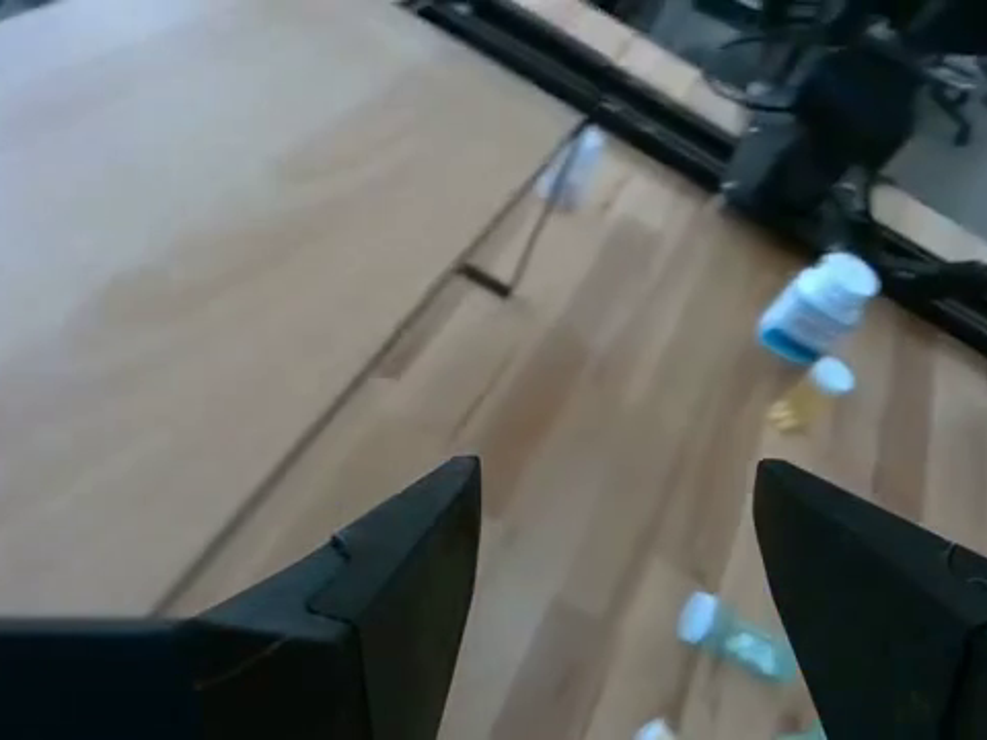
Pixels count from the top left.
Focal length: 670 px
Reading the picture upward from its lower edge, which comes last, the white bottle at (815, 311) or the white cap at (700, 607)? The white bottle
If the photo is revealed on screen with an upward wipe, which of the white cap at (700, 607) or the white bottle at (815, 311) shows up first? The white cap
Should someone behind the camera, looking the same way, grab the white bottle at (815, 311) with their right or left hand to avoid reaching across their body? Right
